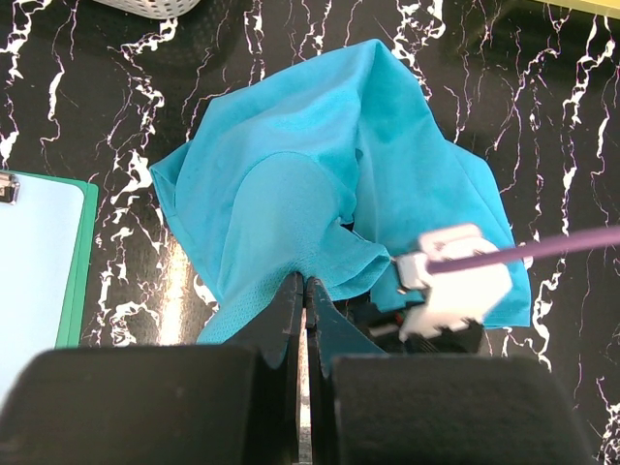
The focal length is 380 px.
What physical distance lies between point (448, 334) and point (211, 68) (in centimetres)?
33.6

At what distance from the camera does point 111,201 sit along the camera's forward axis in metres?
0.38

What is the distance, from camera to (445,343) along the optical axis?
0.822 feet

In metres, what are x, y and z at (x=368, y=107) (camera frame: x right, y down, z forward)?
(0.051, -0.116, 0.339)

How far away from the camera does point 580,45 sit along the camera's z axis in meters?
0.44

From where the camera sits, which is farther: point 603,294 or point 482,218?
point 603,294

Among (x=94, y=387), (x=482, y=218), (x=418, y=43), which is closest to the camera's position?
(x=94, y=387)

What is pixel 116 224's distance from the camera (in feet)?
1.24

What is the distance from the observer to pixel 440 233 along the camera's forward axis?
0.22m

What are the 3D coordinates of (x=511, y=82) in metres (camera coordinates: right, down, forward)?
(0.230, -0.176, 0.430)

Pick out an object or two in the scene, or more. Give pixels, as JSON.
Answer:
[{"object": "teal t-shirt", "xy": [292, 145]}]

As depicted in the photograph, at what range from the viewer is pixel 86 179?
14.71 inches

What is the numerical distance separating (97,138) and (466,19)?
0.42 meters

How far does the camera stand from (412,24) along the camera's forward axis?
0.41 m

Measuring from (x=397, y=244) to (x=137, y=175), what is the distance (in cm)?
26.5

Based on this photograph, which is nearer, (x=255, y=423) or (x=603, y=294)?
(x=255, y=423)

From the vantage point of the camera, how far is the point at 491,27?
0.42 meters

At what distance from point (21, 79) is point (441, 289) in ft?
1.40
